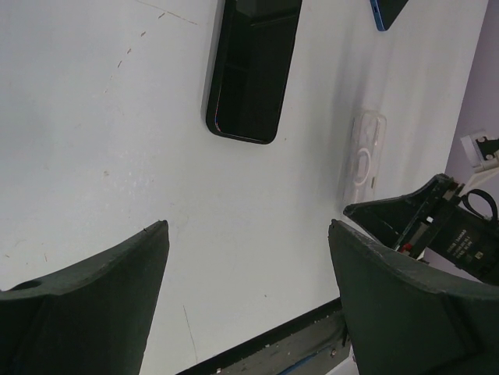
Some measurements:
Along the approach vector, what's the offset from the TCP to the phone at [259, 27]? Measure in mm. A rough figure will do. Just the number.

184

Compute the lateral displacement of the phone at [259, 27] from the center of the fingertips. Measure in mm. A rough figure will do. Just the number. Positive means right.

8

